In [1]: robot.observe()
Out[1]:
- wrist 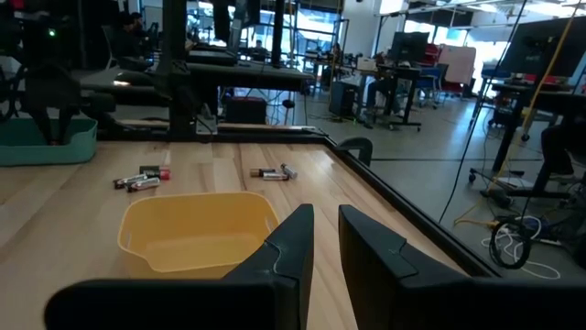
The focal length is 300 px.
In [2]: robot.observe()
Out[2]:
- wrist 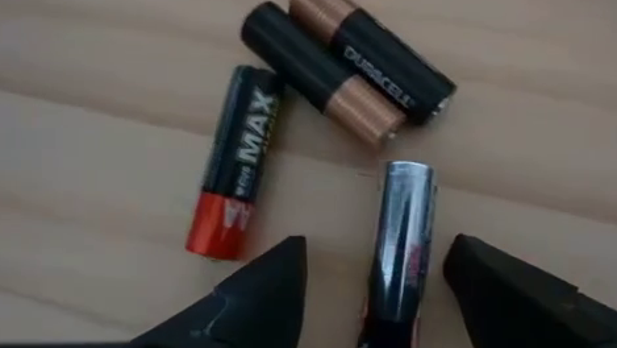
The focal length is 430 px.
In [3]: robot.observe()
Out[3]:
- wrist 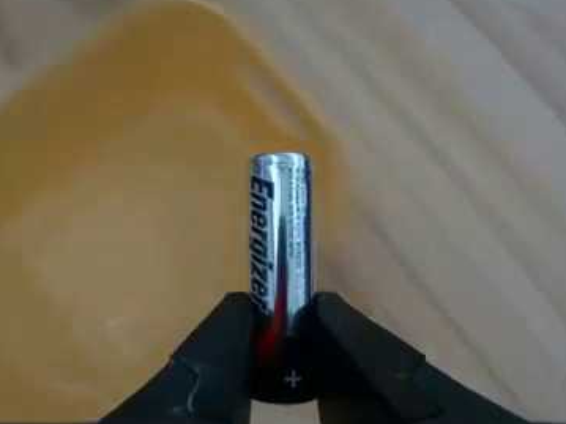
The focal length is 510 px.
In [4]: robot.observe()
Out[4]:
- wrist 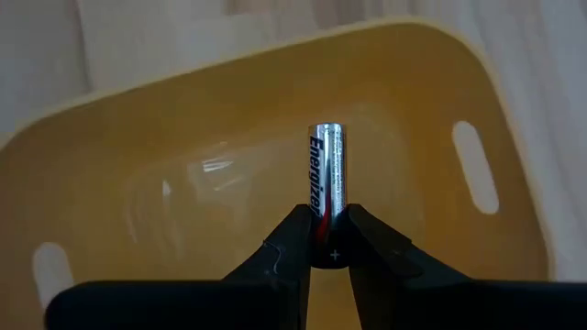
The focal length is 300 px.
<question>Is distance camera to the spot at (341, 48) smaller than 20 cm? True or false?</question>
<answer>true</answer>
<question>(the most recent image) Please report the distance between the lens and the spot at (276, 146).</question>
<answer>14.2 cm</answer>
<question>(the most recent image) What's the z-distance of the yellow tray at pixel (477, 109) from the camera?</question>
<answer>9.7 cm</answer>
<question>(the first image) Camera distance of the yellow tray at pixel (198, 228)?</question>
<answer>37.2 cm</answer>
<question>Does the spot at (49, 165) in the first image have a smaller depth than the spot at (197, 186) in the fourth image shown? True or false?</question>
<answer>false</answer>
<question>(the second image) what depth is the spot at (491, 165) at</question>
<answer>10.9 cm</answer>
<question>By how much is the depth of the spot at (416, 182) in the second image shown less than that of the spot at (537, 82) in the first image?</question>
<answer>211.5 cm</answer>
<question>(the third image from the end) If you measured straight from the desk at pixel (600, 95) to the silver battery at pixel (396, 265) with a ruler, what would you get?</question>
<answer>7.1 cm</answer>
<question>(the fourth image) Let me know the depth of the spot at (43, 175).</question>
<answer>9.6 cm</answer>
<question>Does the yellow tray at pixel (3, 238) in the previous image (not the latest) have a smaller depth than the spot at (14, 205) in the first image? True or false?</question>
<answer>true</answer>
